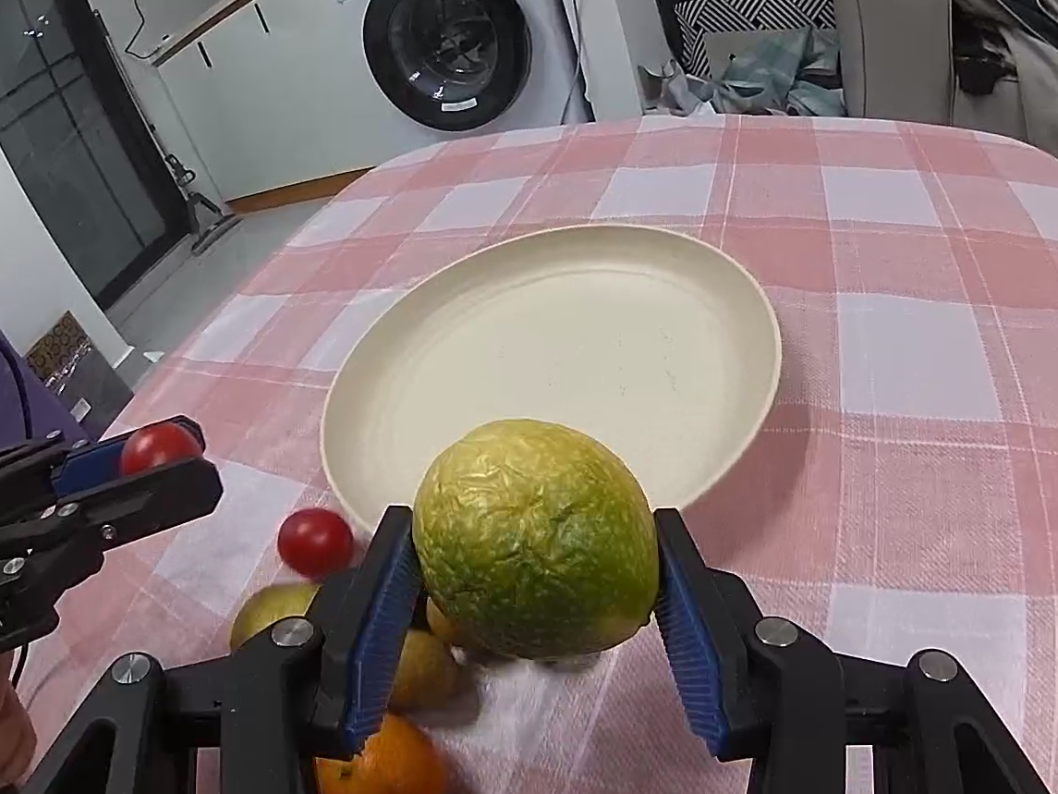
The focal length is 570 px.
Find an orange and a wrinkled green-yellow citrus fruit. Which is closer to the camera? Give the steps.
Orange: at (390, 787), depth ≈ 12.0 cm
Wrinkled green-yellow citrus fruit: at (533, 529), depth ≈ 9.2 cm
Comparison: 9.2 < 12.0
Answer: wrinkled green-yellow citrus fruit
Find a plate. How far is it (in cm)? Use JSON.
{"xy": [636, 336], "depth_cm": 25.7}
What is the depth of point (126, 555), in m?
0.253
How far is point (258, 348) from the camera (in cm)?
36.5
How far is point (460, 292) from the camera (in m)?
0.305
